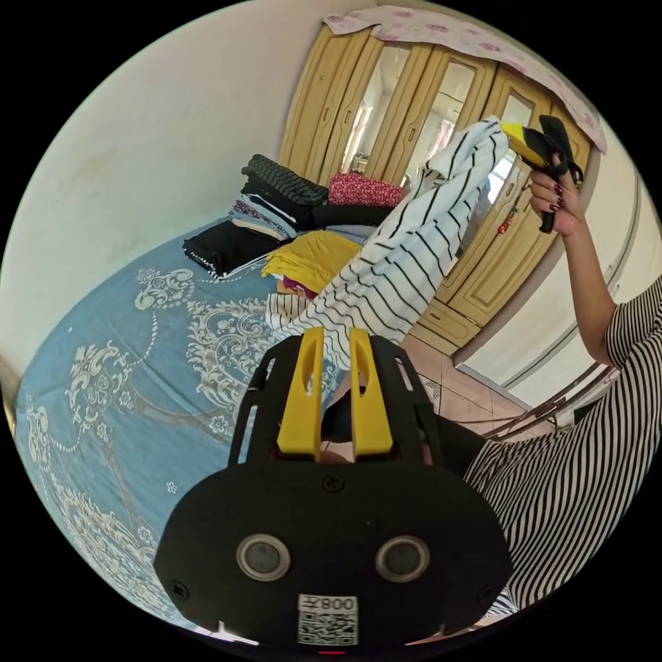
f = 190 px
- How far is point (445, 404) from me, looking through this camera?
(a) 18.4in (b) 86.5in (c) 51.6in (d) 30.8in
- c
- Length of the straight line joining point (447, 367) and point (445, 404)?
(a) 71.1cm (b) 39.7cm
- b
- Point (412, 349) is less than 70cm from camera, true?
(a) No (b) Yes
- a
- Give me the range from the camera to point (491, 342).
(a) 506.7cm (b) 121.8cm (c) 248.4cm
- b
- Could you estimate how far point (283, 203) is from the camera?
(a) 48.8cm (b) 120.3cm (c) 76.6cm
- c
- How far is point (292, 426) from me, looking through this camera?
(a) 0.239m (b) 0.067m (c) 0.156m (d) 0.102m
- b
